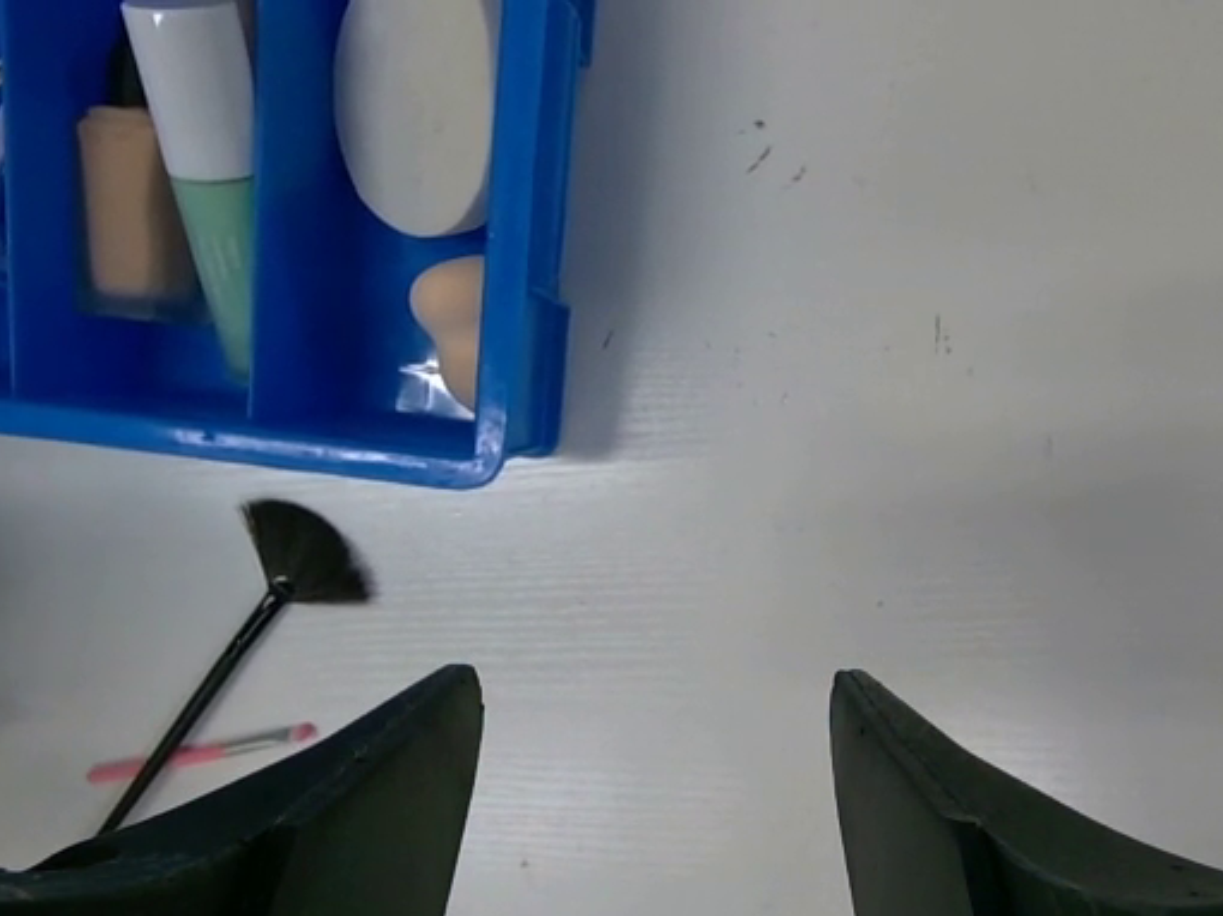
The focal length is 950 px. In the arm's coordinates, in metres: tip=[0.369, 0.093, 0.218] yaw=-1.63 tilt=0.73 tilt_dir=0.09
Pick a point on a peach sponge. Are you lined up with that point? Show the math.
Peach sponge: pixel (452, 322)
Going straight down, the gripper lands at: (749, 540)
Offset right in the picture ≈ -0.093 m
Offset up in the picture ≈ 0.074 m
Picture right, in the arm's axes = (cos(yaw), sin(yaw)) = (cos(-1.63), sin(-1.63)) = (-0.059, -0.998)
Picture up, in the arm's axes = (-sin(yaw), cos(yaw)) = (0.998, -0.059)
Move = offset right × picture right + offset up × picture up = -0.093 × (-0.059, -0.998) + 0.074 × (0.998, -0.059) = (0.079, 0.088) m
New position = tip + move = (0.369, 0.093) + (0.079, 0.088) = (0.448, 0.181) m
Distance to move = √(0.079² + 0.088²) = 0.118 m
Lined up (within 0.02 m)? 0.118 ≥ 0.02, so no
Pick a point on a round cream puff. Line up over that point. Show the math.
Round cream puff: pixel (416, 109)
Going straight down, the gripper lands at: (749, 540)
Offset right in the picture ≈ -0.102 m
Offset up in the picture ≈ 0.139 m
Picture right, in the arm's axes = (cos(yaw), sin(yaw)) = (cos(-1.63), sin(-1.63)) = (-0.059, -0.998)
Picture up, in the arm's axes = (-sin(yaw), cos(yaw)) = (0.998, -0.059)
Move = offset right × picture right + offset up × picture up = -0.102 × (-0.059, -0.998) + 0.139 × (0.998, -0.059) = (0.145, 0.094) m
New position = tip + move = (0.369, 0.093) + (0.145, 0.094) = (0.514, 0.187) m
Distance to move = √(0.145² + 0.094²) = 0.173 m
Lined up already (within 0.02 m)? 0.173 ≥ 0.02, so no
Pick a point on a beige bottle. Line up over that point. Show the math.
Beige bottle: pixel (128, 205)
Going straight down, the gripper lands at: (749, 540)
Offset right in the picture ≈ -0.207 m
Offset up in the picture ≈ 0.115 m
Picture right, in the arm's axes = (cos(yaw), sin(yaw)) = (cos(-1.63), sin(-1.63)) = (-0.059, -0.998)
Picture up, in the arm's axes = (-sin(yaw), cos(yaw)) = (0.998, -0.059)
Move = offset right × picture right + offset up × picture up = -0.207 × (-0.059, -0.998) + 0.115 × (0.998, -0.059) = (0.127, 0.200) m
New position = tip + move = (0.369, 0.093) + (0.127, 0.200) = (0.496, 0.293) m
Distance to move = √(0.127² + 0.200²) = 0.237 m
Lined up already (within 0.02 m)? 0.237 ≥ 0.02, so no
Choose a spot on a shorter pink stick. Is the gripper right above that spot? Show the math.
Shorter pink stick: pixel (197, 751)
Going straight down, the gripper lands at: (749, 540)
Offset right in the picture ≈ -0.228 m
Offset up in the picture ≈ -0.094 m
Picture right, in the arm's axes = (cos(yaw), sin(yaw)) = (cos(-1.63), sin(-1.63)) = (-0.059, -0.998)
Picture up, in the arm's axes = (-sin(yaw), cos(yaw)) = (0.998, -0.059)
Move = offset right × picture right + offset up × picture up = -0.228 × (-0.059, -0.998) + (-0.094) × (0.998, -0.059) = (-0.080, 0.233) m
New position = tip + move = (0.369, 0.093) + (-0.080, 0.233) = (0.289, 0.326) m
Distance to move = √((-0.080)² + 0.233²) = 0.246 m
Lined up (within 0.02 m)? 0.246 ≥ 0.02, so no
